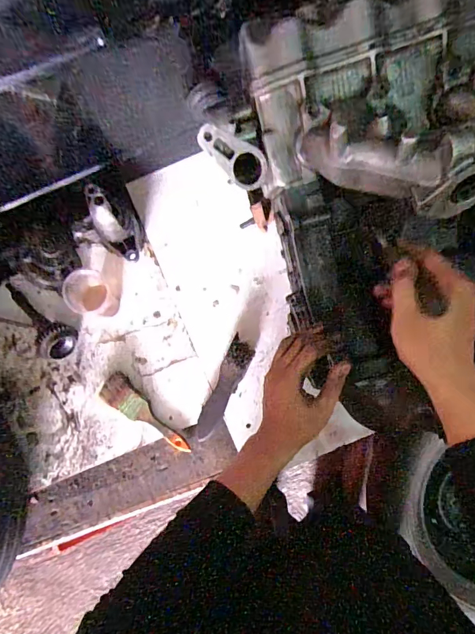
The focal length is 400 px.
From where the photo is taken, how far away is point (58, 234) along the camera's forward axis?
725 millimetres

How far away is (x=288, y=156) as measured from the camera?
0.479 meters

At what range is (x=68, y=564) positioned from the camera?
1229 millimetres

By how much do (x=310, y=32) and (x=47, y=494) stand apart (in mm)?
721

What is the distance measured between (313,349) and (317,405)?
0.061m

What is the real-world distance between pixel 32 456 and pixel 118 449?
0.146 metres

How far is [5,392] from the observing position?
0.715 metres

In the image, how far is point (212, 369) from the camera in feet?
2.318

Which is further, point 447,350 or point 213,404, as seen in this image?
point 213,404

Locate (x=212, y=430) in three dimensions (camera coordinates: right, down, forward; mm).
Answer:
(-43, 203, 670)

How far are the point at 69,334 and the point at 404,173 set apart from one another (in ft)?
1.826

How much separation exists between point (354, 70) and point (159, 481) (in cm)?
61.6

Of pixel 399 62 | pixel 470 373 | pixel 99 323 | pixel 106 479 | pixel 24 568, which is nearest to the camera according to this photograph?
pixel 470 373

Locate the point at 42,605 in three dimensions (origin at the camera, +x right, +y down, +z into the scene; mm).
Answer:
(-673, 990, 1220)

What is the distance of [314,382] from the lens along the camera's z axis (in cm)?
43.5

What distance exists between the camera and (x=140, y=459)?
2.204 feet

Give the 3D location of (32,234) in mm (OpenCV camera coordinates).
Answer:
(-312, -109, 691)

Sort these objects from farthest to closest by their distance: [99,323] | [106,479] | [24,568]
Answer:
[24,568] > [99,323] > [106,479]

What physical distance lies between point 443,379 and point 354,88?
1.003 feet

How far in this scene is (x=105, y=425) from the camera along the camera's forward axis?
68.3 centimetres

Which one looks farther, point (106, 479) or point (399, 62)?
point (106, 479)

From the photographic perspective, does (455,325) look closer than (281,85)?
Yes

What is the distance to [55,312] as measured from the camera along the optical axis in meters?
0.753
